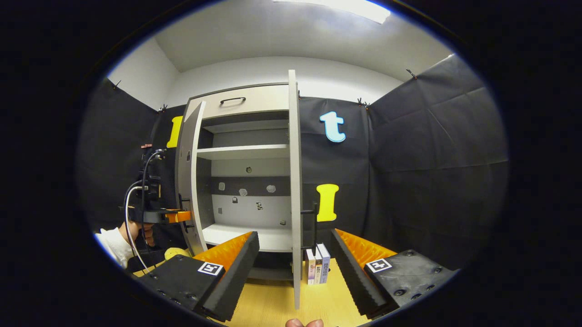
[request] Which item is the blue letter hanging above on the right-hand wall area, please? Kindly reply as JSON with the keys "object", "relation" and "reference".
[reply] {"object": "blue letter t", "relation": "above", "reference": "yellow letter"}
[request] The white shelf at pixel 243,152 or the spot at 308,200, farther from camera?
[reply] the spot at 308,200
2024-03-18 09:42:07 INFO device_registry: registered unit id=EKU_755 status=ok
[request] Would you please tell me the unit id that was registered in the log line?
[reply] The registered unit id is EKU_755.
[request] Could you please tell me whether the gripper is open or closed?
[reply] It is open.
[request] What's the camera's distance to the spot at pixel 228,232?
[reply] 61.2 cm
[request] Measure the straight-line distance from the white shelf at pixel 243,152 to the shoe cabinet at pixel 245,97.
[reply] 25.1 cm
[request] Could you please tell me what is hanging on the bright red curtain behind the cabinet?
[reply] The curtain is black, not red; letters hang on it.
[request] What's the range from the camera to the spot at 181,118?
[reply] 78.6 cm
